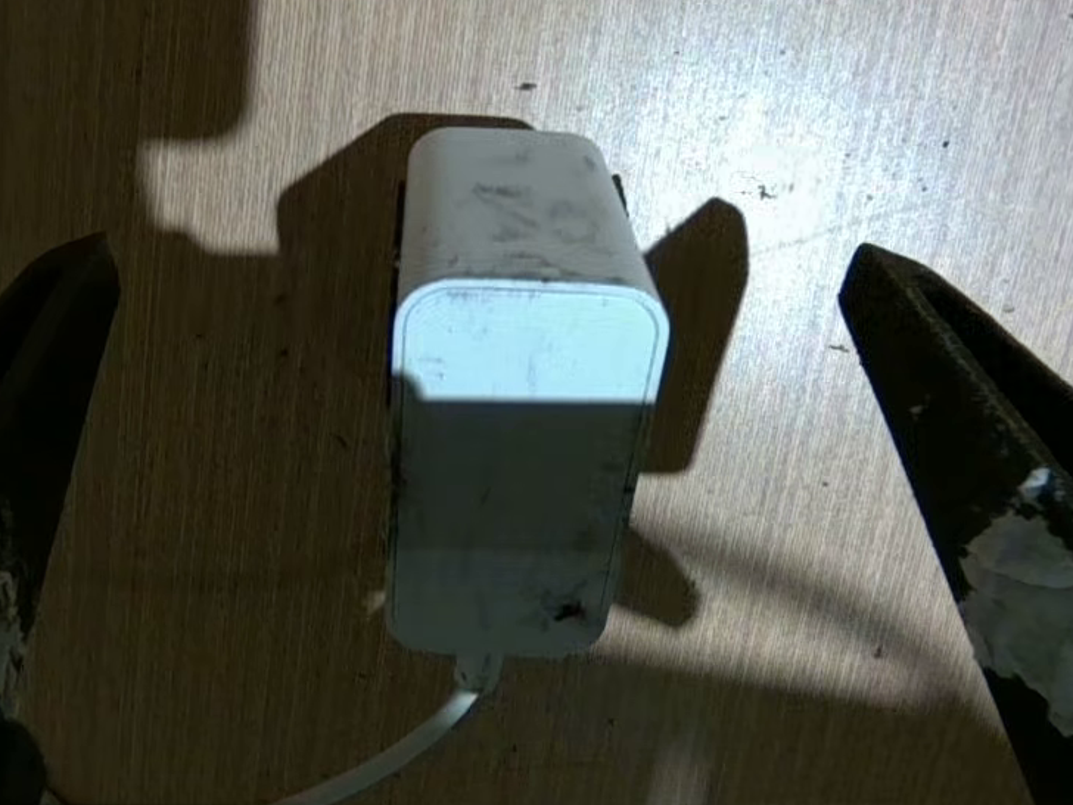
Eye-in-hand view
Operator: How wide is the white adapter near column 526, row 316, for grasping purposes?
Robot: About 27 millimeters across.
